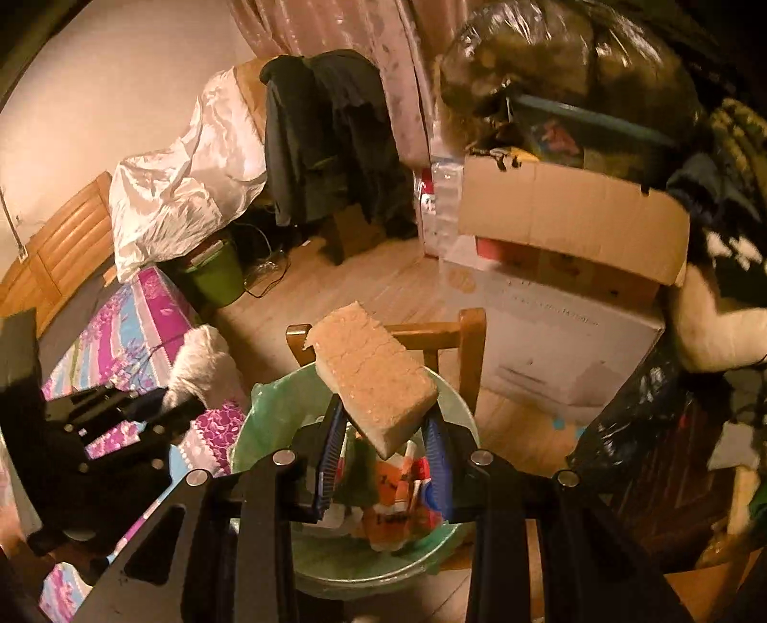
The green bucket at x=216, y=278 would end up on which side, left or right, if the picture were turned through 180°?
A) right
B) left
A
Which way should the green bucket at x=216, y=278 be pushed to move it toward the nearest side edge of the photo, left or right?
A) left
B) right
A
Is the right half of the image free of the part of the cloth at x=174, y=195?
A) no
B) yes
B
